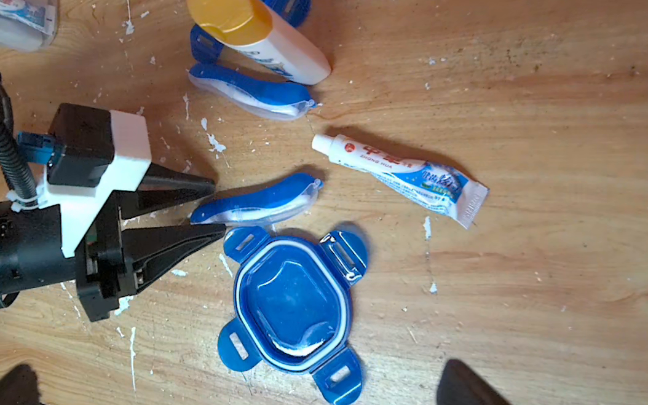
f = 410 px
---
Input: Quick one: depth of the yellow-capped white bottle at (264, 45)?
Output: About 19.9 centimetres from the camera.
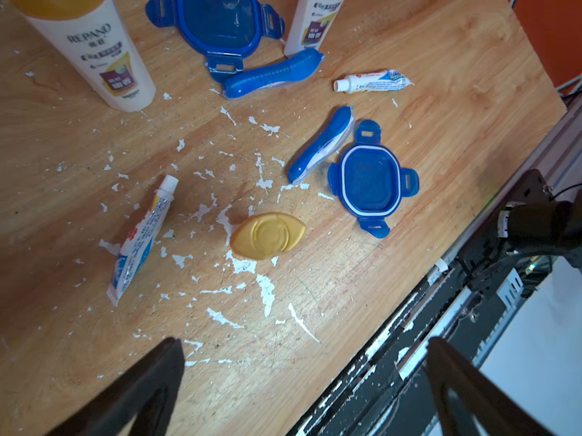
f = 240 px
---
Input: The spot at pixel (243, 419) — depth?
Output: Somewhere near 23.4 centimetres.
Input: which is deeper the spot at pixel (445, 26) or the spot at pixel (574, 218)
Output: My answer is the spot at pixel (445, 26).
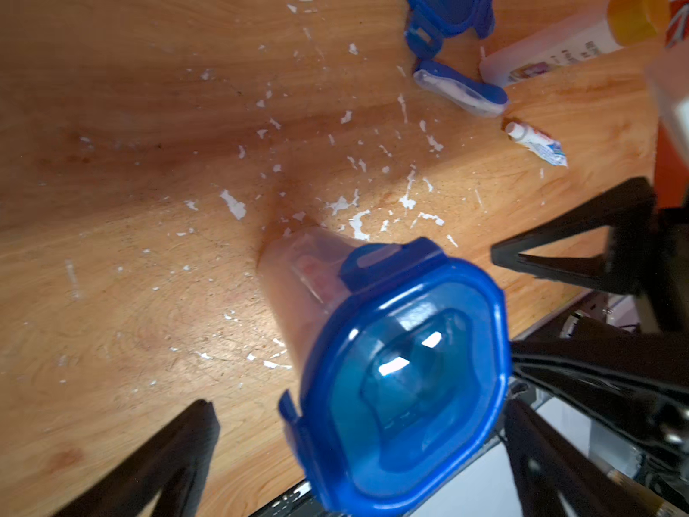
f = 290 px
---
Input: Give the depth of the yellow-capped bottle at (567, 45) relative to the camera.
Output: Its depth is about 19.4 centimetres.
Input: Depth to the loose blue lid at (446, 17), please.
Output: About 22.7 centimetres.
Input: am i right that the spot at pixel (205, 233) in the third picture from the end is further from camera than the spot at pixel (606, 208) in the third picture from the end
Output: Yes
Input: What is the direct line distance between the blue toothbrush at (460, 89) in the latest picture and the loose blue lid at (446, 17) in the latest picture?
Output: Around 5.2 centimetres, point to point.
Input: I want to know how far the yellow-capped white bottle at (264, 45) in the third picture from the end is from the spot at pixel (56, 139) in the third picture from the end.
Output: 12.1 centimetres
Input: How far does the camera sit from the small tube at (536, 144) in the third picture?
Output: 28.9 centimetres or so.
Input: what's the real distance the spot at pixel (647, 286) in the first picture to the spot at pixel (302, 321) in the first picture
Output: Approximately 18.4 centimetres.
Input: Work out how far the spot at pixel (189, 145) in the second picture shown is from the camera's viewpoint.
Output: It's roughly 23.7 centimetres from the lens.
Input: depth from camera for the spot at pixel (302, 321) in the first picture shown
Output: I'd estimate 29.9 centimetres.
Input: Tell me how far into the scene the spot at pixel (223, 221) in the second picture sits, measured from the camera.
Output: Roughly 24.0 centimetres.
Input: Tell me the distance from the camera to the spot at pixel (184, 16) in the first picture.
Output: Roughly 32.5 centimetres from the viewpoint.
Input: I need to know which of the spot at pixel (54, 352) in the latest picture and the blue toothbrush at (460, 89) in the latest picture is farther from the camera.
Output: The blue toothbrush at (460, 89) in the latest picture is deeper.
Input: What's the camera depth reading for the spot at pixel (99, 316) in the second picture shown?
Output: 21.2 centimetres, roughly.
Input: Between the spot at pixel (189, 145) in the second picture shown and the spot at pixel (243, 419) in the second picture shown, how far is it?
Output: Roughly 24.5 centimetres in a straight line.
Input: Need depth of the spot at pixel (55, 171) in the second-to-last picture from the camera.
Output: 21.1 centimetres, roughly.
